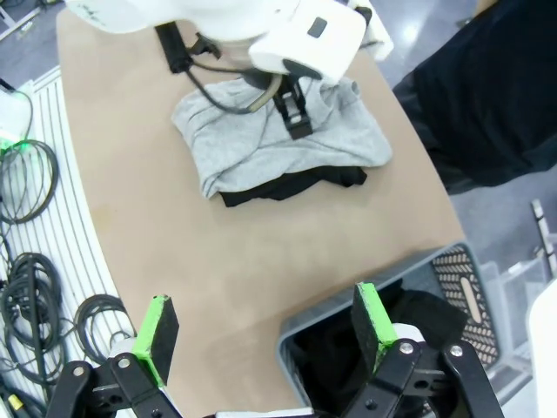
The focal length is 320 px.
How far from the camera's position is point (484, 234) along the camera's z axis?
143.1cm

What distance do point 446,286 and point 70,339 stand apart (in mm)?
799

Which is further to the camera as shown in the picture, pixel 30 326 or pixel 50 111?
pixel 50 111

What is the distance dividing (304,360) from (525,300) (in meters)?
1.716

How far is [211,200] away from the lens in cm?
50.5

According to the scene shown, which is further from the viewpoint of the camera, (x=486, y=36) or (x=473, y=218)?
(x=473, y=218)

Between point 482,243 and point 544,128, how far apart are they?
1288 millimetres

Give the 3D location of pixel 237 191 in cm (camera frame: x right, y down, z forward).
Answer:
(-6.1, -3.7, 47.0)

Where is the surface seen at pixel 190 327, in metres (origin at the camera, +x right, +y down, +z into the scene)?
(-0.142, 0.180, 0.478)

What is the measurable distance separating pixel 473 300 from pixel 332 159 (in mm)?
316

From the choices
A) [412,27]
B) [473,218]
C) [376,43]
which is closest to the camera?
[376,43]

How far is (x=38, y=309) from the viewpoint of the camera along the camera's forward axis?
22.44 inches

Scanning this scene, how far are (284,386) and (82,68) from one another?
73.1 cm

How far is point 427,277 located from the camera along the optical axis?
0.502m

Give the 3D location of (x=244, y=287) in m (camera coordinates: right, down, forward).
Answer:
(-0.052, 0.113, 0.490)

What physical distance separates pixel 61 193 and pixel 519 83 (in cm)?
95.7

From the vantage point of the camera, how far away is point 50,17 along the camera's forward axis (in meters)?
1.487

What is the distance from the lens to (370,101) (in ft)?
1.780

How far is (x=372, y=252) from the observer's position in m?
0.507

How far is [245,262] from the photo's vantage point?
495mm

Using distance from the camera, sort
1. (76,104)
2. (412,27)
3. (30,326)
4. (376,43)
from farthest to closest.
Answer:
(412,27) → (30,326) → (76,104) → (376,43)

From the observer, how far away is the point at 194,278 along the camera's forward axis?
19.23 inches

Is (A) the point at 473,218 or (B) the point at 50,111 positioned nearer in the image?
(B) the point at 50,111
